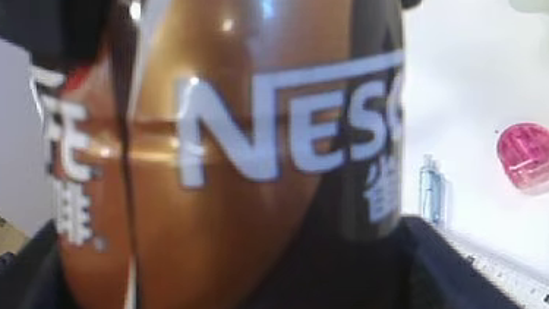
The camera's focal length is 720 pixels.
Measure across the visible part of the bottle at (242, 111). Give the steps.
Physical size ~ 4.7 cm
Edge pixels: (46, 114), (399, 109)
Size in the image = sqrt((399 - 46)**2 + (114 - 109)**2) = 353 px
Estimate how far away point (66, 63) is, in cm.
9.0
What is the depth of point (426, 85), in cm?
55.9
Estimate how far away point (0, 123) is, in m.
1.403
